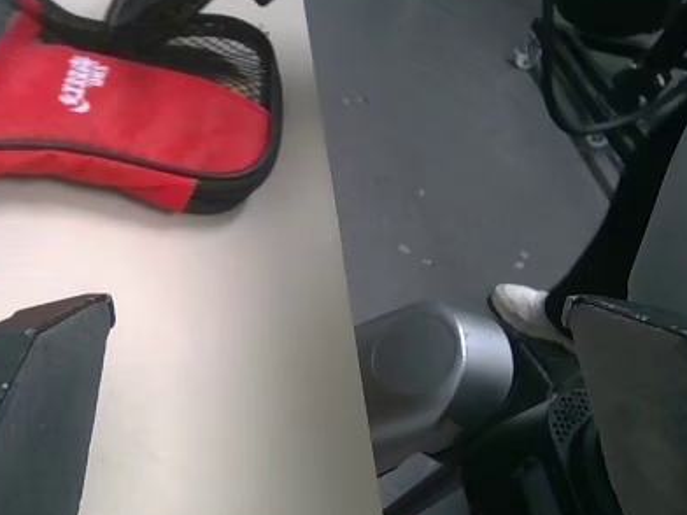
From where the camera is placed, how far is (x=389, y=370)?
1.497ft

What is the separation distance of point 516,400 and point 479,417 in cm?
2.4

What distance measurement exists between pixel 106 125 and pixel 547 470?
0.819 ft

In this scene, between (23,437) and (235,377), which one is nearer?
(23,437)

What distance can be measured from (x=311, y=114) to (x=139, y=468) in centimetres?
20.9

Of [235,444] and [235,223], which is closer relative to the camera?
[235,444]

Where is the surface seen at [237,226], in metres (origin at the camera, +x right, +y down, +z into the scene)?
(-0.043, -0.013, 0.285)

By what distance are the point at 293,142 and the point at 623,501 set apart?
267 mm

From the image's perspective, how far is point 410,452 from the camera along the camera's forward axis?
0.454 m

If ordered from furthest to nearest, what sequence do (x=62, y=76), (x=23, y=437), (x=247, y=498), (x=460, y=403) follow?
(x=460, y=403) → (x=62, y=76) → (x=247, y=498) → (x=23, y=437)

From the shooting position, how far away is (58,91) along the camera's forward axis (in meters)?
0.267

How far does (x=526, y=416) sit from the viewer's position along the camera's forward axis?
369 millimetres

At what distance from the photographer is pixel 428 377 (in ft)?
1.411

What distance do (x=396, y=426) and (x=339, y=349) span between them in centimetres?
19.3

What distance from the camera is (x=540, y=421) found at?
349mm

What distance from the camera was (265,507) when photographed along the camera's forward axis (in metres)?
0.214

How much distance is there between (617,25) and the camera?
0.331 m

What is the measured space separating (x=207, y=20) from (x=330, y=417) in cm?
19.2

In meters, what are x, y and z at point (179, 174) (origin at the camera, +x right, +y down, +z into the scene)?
(-0.061, -0.032, 0.261)

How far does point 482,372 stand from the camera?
1.371 feet

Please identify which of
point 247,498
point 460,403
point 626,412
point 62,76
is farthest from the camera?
point 460,403

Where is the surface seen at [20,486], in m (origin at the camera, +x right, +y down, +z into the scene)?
(-0.032, 0.023, 0.067)

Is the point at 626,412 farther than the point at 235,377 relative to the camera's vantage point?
No
